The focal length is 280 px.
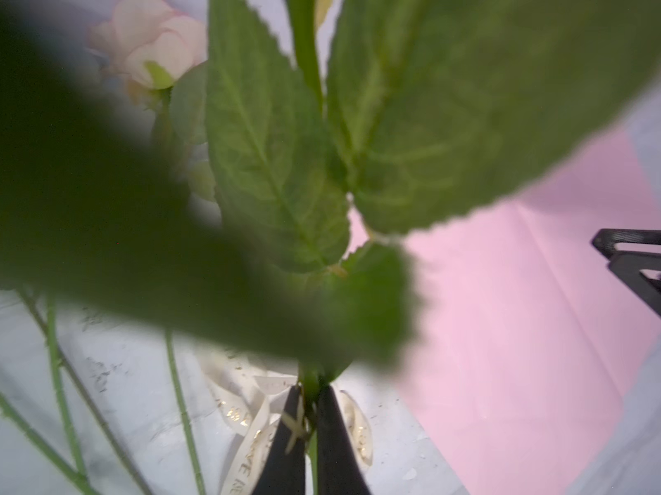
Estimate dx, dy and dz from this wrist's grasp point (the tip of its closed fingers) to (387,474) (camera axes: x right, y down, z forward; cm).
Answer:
(6.6, 17.7, 21.1)

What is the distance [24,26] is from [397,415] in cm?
46.8

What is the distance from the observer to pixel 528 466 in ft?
1.241

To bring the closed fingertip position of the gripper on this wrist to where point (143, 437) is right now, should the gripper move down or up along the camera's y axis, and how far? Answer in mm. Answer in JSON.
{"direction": "down", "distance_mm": 100}

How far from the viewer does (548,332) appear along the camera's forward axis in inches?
15.58

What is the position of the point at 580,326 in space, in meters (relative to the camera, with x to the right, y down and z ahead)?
(0.350, 0.104, 0.418)

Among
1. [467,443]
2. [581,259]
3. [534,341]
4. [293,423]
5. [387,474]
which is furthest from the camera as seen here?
[581,259]

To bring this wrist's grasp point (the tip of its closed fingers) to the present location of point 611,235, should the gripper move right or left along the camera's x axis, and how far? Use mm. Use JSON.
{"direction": "right", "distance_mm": 247}

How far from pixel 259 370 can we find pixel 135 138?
0.217 meters

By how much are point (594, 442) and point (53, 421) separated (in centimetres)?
64.0

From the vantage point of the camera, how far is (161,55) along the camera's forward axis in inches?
8.03

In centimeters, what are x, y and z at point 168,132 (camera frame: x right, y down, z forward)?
(-13.5, -8.9, 22.2)

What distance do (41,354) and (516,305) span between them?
0.492m

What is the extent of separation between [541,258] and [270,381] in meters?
0.379

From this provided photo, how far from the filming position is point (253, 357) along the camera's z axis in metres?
0.255

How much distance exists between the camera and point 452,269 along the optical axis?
1.117 feet

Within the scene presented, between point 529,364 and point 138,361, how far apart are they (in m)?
0.450

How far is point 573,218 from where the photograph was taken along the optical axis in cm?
41.7

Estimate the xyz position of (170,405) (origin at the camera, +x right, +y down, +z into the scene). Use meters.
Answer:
(-0.138, 0.127, 0.234)

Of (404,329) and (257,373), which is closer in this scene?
(257,373)

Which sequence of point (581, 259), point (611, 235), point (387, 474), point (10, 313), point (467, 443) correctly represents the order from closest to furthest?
1. point (10, 313)
2. point (611, 235)
3. point (387, 474)
4. point (467, 443)
5. point (581, 259)

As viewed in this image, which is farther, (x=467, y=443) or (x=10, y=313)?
(x=467, y=443)

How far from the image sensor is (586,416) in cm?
41.9

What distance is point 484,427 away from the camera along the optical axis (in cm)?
35.4

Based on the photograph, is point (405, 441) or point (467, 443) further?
point (467, 443)

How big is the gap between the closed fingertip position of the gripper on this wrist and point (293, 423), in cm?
2.0

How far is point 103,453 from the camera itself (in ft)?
0.709
